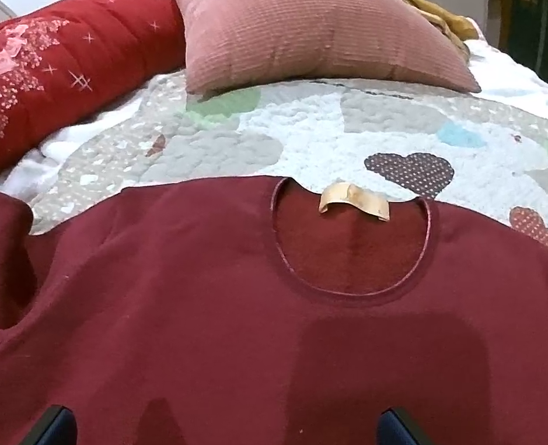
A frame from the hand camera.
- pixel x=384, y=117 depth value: 358 mm
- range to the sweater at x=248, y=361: 152 mm
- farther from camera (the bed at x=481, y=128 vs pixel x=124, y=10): Pixel x=124, y=10
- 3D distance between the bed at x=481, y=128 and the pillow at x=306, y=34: 224 mm
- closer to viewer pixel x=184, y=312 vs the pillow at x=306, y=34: Pixel x=184, y=312
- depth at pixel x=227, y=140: 336 mm
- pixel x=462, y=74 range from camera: 447 mm
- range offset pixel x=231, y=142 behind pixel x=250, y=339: 172 mm
